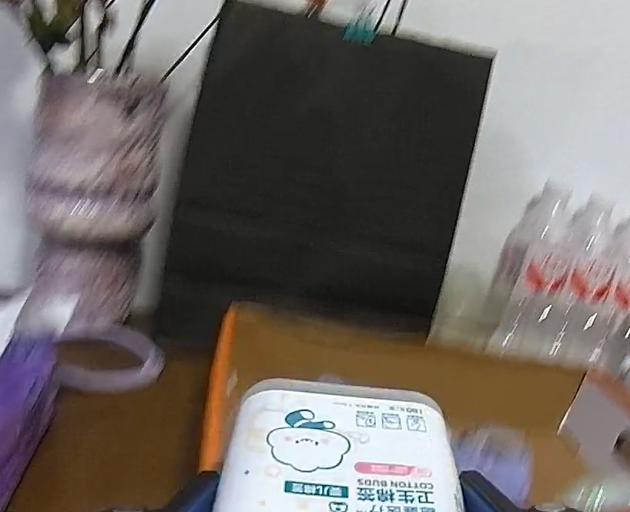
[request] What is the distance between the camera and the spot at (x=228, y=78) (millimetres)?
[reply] Around 488 mm.
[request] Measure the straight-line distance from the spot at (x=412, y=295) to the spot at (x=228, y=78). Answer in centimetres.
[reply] Best guess: 25.9 cm.
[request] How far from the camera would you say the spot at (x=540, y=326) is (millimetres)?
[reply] Around 633 mm.
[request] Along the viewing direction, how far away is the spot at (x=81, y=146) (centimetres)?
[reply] The camera is 47.3 cm from the spot at (x=81, y=146).
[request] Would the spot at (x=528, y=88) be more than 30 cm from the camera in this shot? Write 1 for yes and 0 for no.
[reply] 1
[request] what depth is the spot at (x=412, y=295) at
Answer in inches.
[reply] Depth: 21.0 in.
